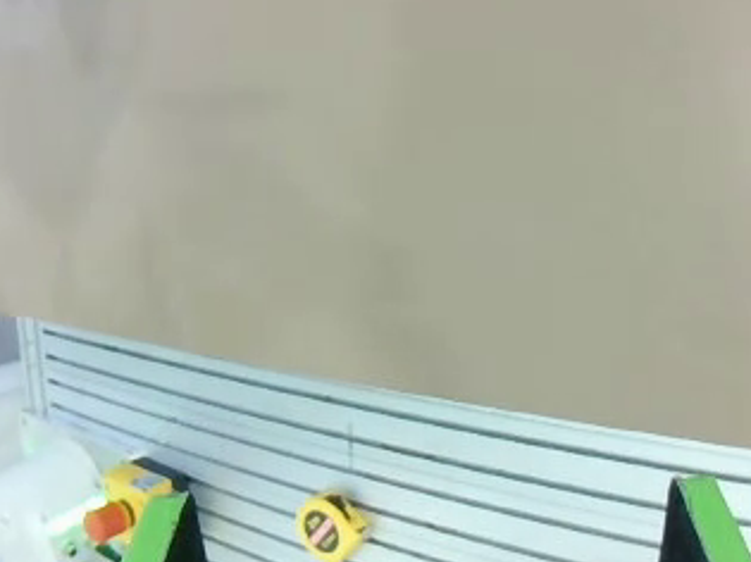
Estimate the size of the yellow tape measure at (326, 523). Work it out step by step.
Actual size ≈ 5.7 cm
Edge pixels: (306, 503), (354, 550)
Size in the image = √((354 - 306)² + (550 - 503)²) = 67 px
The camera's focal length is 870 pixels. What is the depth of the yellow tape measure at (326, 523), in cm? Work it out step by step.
Distance = focal length · actual size / size in the image = 870 · 5.7 / 67 = 74.0 cm
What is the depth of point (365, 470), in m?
0.70
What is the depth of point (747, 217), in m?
0.37
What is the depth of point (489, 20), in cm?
42.3
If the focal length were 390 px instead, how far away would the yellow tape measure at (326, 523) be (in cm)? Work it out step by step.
Distance = focal length · actual size / size in the image = 390 · 5.7 / 67 = 33.2 cm
